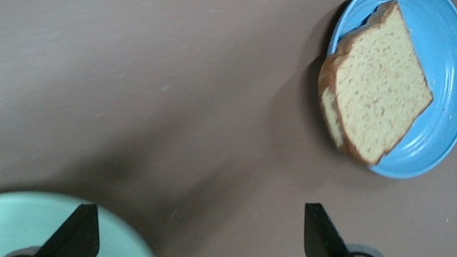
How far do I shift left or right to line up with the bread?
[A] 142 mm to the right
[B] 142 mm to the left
[A] 142 mm to the right
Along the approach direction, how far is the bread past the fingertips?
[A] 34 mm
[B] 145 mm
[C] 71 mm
[B] 145 mm
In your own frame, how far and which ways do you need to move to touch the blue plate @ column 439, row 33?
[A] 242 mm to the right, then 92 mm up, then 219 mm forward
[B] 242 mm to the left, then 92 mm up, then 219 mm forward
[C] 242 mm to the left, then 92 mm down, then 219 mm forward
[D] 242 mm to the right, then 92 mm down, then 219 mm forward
[A] 242 mm to the right, then 92 mm up, then 219 mm forward
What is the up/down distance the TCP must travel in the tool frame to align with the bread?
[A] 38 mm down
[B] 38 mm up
[B] 38 mm up
